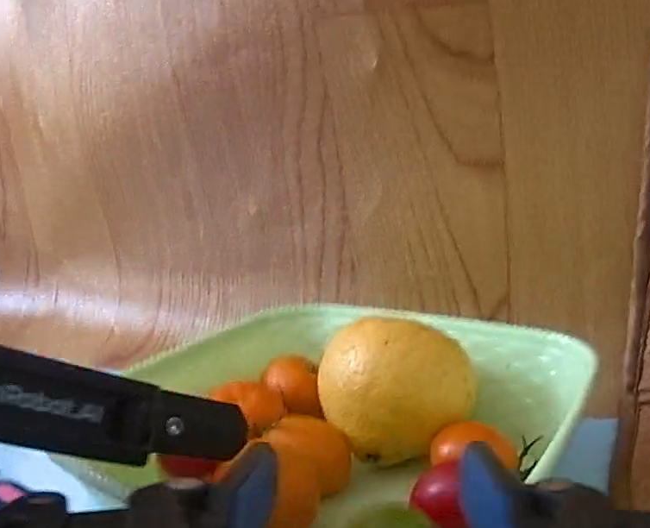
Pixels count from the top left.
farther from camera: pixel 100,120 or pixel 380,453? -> Pixel 100,120.
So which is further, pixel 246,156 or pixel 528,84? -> Pixel 246,156.
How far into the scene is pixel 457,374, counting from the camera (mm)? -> 238 mm.
